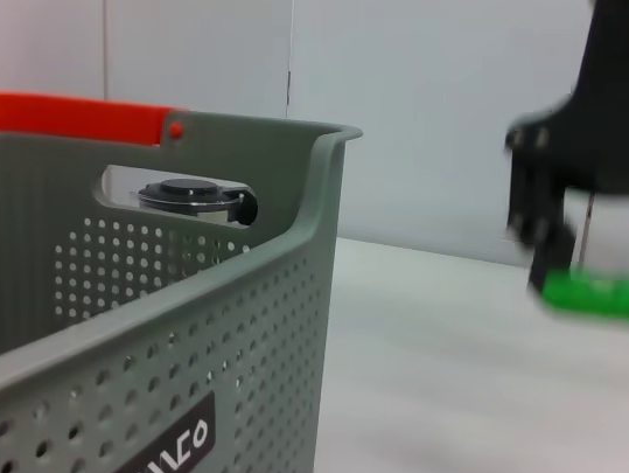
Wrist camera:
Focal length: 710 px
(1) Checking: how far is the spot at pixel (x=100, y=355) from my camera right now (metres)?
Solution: 0.184 m
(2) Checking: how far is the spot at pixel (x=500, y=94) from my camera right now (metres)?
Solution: 0.832 m
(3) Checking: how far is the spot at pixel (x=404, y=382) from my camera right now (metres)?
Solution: 0.528 m
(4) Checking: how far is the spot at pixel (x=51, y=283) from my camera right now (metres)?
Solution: 0.453 m
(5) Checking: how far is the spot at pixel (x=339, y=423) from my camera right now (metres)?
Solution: 0.462 m
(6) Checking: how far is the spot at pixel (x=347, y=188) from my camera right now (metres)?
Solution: 0.936 m
